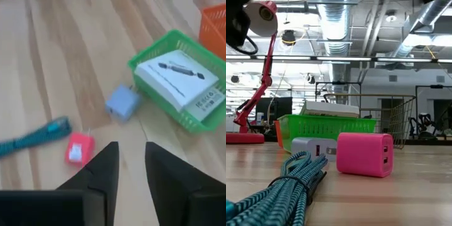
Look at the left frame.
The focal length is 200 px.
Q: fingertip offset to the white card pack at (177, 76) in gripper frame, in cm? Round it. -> Right 8 centimetres, up 1 centimetre and forward 19 centimetres.
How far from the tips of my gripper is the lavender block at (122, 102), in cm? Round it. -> 21 centimetres.
